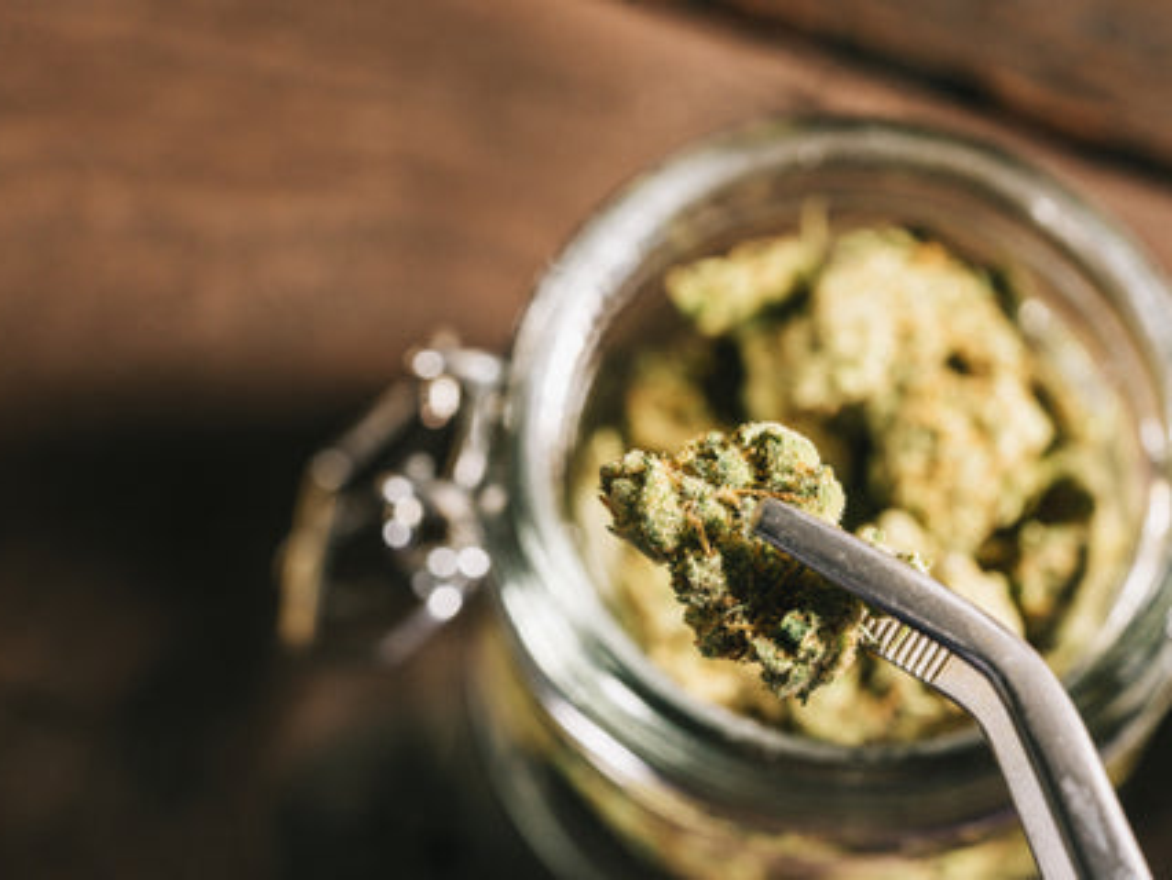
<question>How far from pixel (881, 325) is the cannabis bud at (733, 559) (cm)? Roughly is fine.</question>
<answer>About 6 cm.</answer>
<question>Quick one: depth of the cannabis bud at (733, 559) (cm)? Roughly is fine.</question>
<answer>About 22 cm.</answer>
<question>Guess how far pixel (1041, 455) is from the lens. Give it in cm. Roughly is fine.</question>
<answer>About 27 cm.</answer>
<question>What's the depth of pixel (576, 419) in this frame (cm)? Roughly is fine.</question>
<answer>About 28 cm.</answer>
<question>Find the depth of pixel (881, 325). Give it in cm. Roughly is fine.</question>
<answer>About 27 cm.</answer>
